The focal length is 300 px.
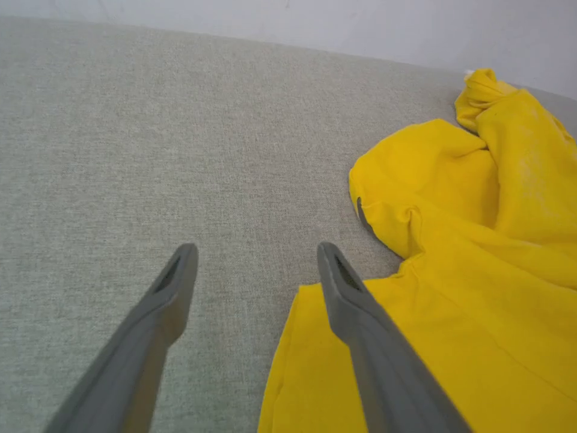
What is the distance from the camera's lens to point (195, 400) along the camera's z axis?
0.123 m

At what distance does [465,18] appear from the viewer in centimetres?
49.4

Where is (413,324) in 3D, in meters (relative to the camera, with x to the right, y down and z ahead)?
(0.062, 0.054, 0.154)

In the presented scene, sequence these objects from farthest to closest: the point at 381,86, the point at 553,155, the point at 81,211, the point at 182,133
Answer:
the point at 381,86 → the point at 553,155 → the point at 182,133 → the point at 81,211

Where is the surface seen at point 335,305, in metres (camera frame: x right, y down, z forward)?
(0.012, 0.024, 0.083)

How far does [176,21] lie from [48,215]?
0.399m

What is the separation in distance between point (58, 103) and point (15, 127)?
0.104ft

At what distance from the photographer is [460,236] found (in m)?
0.164

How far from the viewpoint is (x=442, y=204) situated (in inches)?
7.99

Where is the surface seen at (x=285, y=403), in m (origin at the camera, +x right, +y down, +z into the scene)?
(-0.001, 0.077, 0.125)

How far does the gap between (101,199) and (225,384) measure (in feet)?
0.369

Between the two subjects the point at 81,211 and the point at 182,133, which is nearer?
the point at 81,211

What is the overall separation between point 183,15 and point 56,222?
1.323 ft

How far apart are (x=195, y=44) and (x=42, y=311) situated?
26.3cm

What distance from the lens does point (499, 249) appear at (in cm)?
17.0

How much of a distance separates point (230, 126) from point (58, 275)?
0.136 meters

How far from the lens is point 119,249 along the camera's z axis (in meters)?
0.142

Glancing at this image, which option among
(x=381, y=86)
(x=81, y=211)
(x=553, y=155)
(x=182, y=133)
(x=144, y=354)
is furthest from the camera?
(x=381, y=86)

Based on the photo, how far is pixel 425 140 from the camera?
0.714 ft

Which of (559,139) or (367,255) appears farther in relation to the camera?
(559,139)

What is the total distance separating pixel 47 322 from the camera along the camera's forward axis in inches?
4.71

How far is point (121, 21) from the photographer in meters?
0.398

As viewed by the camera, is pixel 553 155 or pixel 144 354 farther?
pixel 553 155
